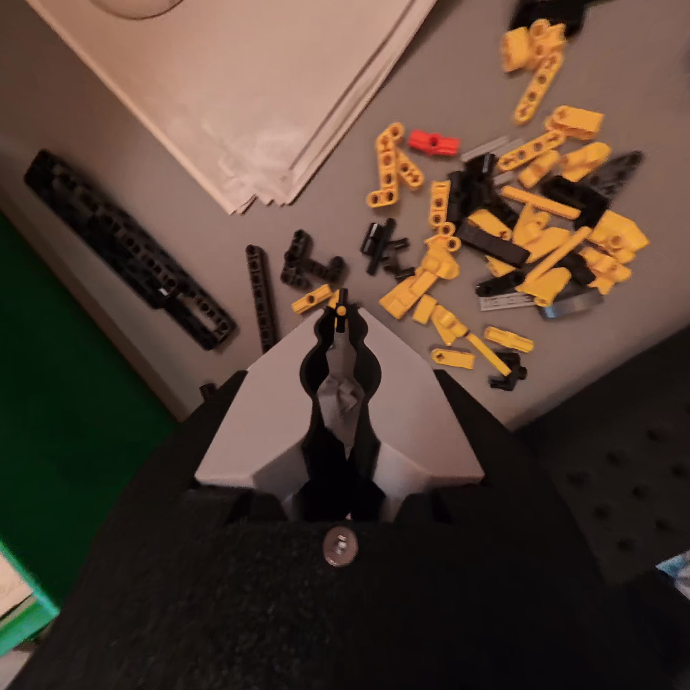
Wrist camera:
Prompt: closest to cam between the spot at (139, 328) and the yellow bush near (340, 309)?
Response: yellow bush near (340, 309)

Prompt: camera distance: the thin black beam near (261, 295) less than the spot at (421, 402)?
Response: No.

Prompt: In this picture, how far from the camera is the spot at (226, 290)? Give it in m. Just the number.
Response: 0.177

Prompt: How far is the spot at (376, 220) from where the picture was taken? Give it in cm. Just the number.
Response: 16.2

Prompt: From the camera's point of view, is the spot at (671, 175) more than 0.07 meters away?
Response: Yes.

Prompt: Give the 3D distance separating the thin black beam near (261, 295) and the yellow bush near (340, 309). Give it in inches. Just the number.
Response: 2.1

